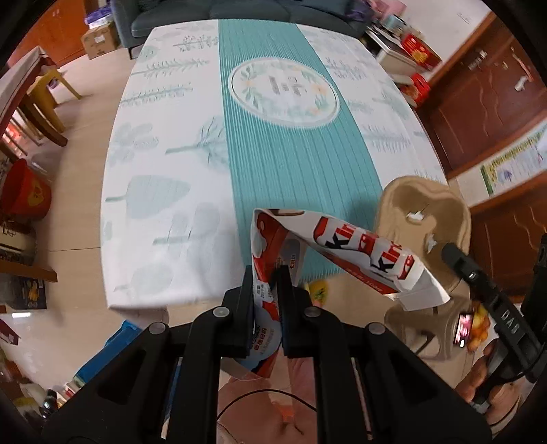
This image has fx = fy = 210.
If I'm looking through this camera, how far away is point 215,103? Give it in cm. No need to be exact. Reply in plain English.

29 cm or so.

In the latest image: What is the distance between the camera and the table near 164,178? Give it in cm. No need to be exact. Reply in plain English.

24 cm from the camera.

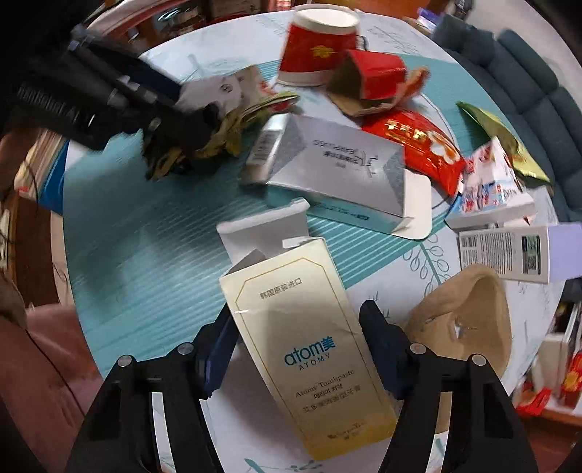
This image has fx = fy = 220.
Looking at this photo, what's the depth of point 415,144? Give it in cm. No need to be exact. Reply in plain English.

Depth: 15 cm.

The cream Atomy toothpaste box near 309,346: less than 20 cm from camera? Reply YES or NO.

YES

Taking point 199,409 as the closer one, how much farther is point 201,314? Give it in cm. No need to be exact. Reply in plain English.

About 8 cm further away.

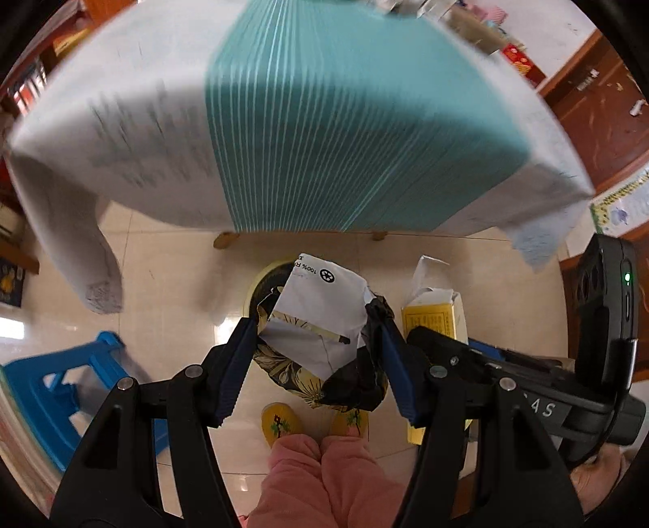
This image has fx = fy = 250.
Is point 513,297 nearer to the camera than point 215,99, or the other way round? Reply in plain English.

It looks like point 215,99 is nearer.

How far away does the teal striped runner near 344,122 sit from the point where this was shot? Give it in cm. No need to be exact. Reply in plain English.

Looks like 13 cm.

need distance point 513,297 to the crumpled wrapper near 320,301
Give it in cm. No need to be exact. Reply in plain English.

The distance is about 123 cm.

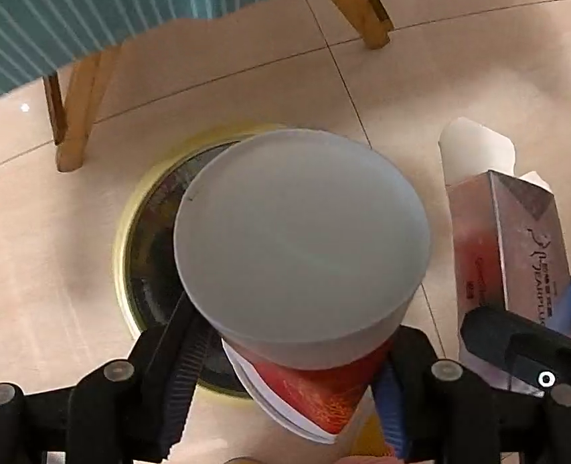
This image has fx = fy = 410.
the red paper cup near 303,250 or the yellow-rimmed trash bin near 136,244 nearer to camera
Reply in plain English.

The red paper cup sits closer.

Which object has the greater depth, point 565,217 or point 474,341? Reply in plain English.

The more distant is point 565,217.

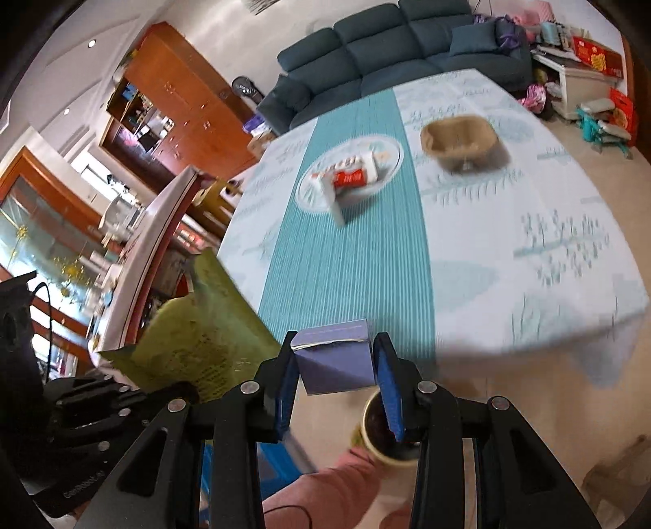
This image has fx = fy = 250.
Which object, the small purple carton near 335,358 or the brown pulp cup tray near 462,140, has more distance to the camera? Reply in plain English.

It would be the brown pulp cup tray.

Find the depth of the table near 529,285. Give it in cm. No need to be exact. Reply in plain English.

Depth: 18 cm.

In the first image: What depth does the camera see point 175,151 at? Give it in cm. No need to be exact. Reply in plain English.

It's roughly 25 cm from the lens.

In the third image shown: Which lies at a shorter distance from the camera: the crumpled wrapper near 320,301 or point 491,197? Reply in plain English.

The crumpled wrapper near 320,301.

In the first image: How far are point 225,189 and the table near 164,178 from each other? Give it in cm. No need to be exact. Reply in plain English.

About 8 cm.

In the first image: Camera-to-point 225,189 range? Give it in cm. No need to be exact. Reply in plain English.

Somewhere near 25 cm.

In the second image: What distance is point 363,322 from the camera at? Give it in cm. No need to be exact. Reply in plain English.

It's about 10 cm away.

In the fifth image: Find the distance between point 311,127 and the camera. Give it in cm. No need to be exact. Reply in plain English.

It's 59 cm away.

